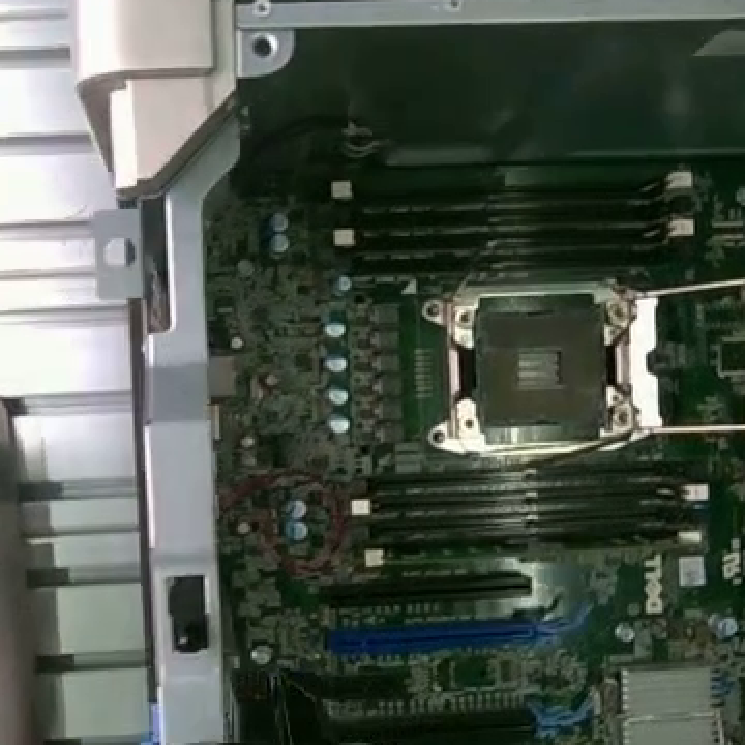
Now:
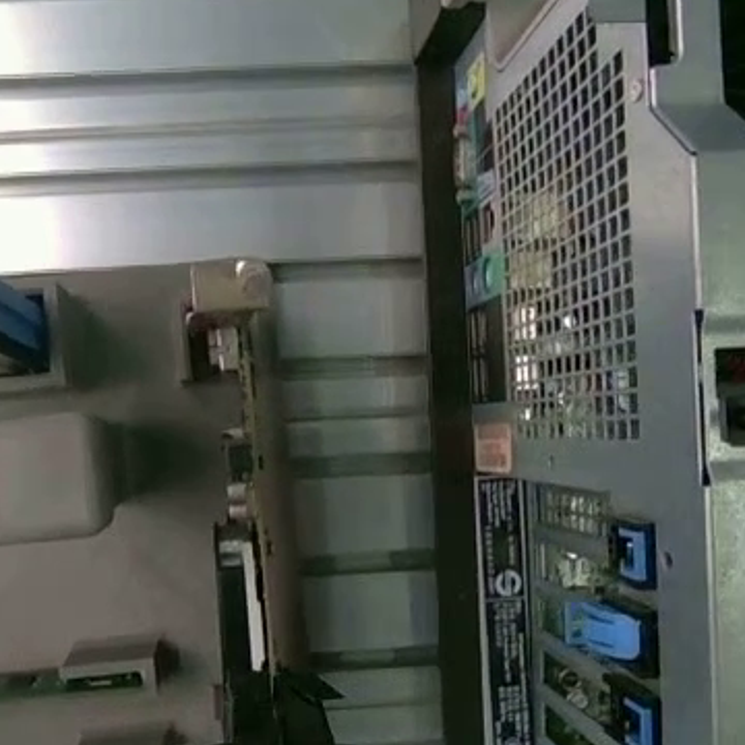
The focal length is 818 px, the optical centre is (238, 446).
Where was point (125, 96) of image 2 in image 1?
out of view
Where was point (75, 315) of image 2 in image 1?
out of view
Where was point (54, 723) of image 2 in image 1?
out of view
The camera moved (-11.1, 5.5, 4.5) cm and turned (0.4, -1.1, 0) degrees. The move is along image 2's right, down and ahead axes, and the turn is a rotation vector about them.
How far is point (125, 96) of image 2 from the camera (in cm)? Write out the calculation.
Match in image 1: out of view, so can't triangulate
Depth by eye: about 33.0 cm
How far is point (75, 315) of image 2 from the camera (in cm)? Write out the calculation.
Match in image 1: out of view, so can't triangulate
Depth by eye: about 31.1 cm
